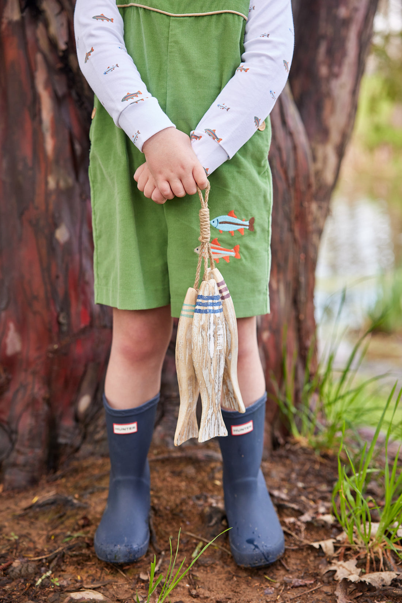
Less than 2000 millimetres between the lens and the navy rain boot at (248,489)?
A) No B) Yes
Answer: B
quick q: the rope twine at (204,237) farther from cam than the surface at (13,482)?
A) Yes B) No
Answer: B
What distance is the wooden fish ornament at (209,357) from the camera at?
A) 1735 millimetres B) 839 millimetres
Answer: B
Can you tell how far the surface at (217,57) is from the camera?
A) 394 millimetres B) 875 millimetres C) 587 millimetres D) 1303 millimetres
Answer: B
Is the camera more than 2000 millimetres away from the surface at (127,483)?
A) No B) Yes
Answer: A
Say the depth of the surface at (156,23).
A) 230 millimetres B) 358 millimetres C) 870 millimetres D) 558 millimetres
Answer: C
what is distance between the navy rain boot at (248,489) and the wooden fish ornament at (209,357)
A) 526 millimetres B) 241 millimetres
Answer: B
Measure how far the rope twine at (204,237) and the surface at (127,483) are from each other.
A) 715 millimetres B) 1376 millimetres C) 371 millimetres
Answer: C
